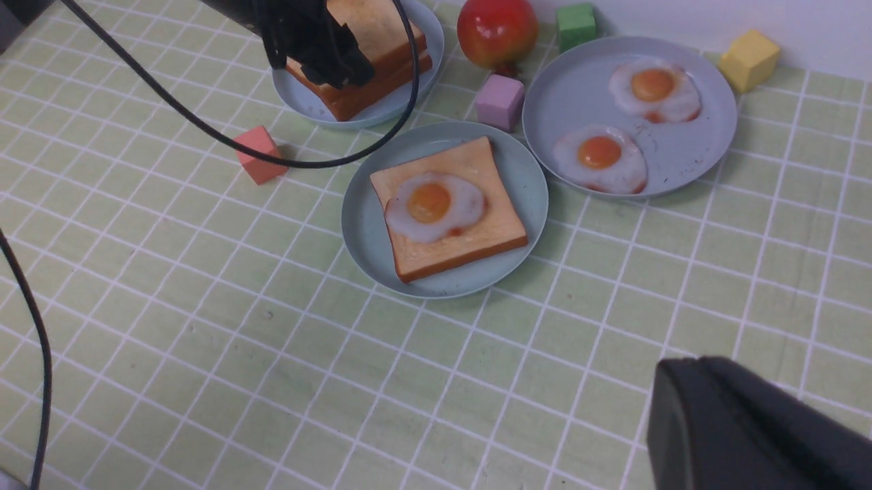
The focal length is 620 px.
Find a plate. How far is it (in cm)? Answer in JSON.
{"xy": [431, 138], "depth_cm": 60.2}
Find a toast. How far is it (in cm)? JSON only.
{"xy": [494, 235], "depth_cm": 52.4}
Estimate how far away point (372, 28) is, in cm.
62.6
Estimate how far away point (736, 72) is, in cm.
56.2
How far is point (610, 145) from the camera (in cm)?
55.9
